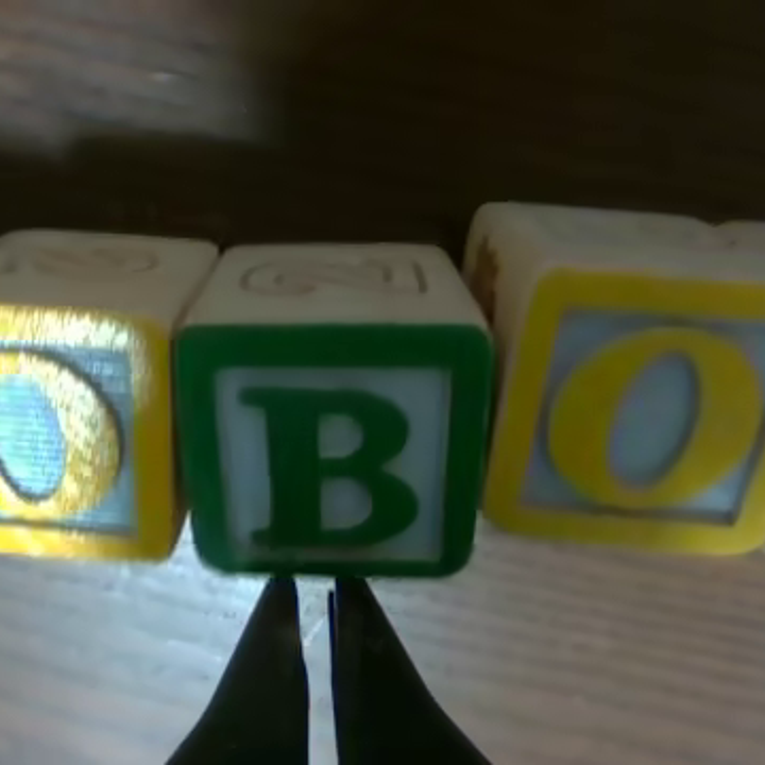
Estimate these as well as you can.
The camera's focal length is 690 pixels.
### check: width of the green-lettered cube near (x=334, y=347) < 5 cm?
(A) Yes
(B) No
(A) Yes

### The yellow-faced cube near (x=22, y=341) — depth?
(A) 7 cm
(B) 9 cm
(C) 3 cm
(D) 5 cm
(A) 7 cm

